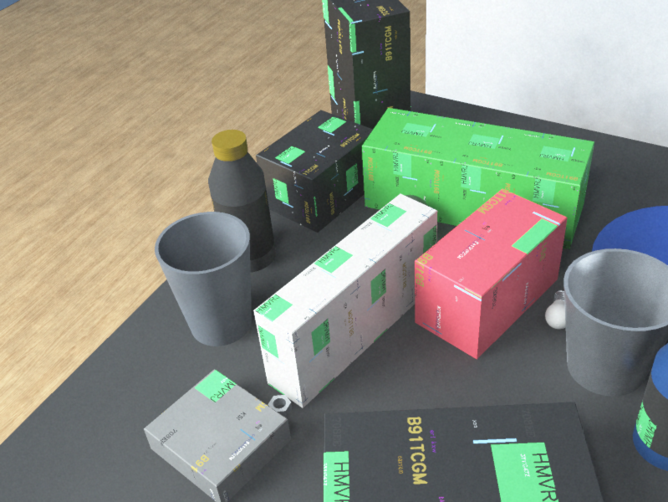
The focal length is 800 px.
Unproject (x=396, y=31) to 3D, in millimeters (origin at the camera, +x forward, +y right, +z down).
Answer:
(787, 62, -216)

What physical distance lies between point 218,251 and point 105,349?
13.1cm

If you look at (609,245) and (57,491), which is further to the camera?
(609,245)

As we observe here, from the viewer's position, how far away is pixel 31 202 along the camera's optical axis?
237.9cm

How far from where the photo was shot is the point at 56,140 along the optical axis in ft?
8.627

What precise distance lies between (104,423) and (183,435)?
0.086 m

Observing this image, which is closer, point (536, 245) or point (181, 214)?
point (536, 245)

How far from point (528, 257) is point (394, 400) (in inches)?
6.30

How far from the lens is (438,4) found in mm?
1139

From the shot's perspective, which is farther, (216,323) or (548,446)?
(216,323)

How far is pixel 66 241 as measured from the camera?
2.231 m

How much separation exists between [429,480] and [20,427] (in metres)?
0.334

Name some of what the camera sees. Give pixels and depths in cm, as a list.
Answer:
- nut (281, 402): 64.0 cm
- cup (616, 301): 64.4 cm
- box (368, 58): 79.5 cm

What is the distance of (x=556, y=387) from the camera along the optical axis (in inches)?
25.03

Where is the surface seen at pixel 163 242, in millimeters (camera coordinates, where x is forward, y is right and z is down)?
(661, -141, -7)

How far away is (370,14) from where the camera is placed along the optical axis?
77.7 centimetres

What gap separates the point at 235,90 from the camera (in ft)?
9.177

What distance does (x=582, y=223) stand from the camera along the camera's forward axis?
783mm
